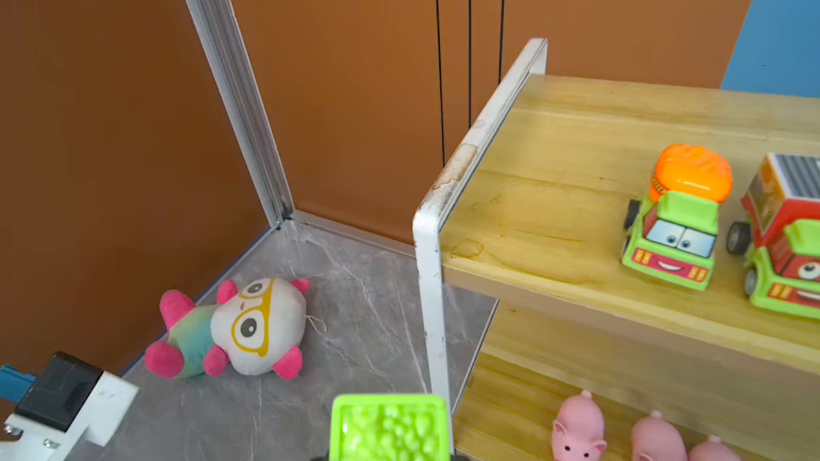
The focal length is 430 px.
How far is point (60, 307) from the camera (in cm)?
54.2
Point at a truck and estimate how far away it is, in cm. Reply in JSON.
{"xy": [811, 207], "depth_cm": 14.8}
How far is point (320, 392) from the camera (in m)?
0.53
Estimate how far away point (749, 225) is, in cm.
17.6
